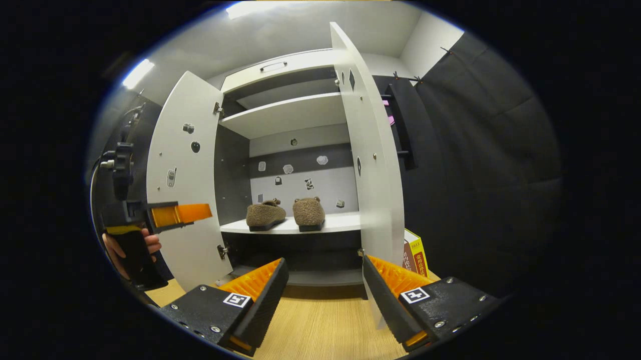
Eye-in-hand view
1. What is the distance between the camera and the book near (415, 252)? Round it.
It's 39 cm away.
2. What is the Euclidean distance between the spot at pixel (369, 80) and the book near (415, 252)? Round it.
51 cm
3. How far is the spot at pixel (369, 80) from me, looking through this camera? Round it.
Maybe 15 cm.
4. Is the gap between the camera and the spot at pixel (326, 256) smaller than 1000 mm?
Yes.
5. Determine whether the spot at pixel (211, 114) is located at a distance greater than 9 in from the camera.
Yes.
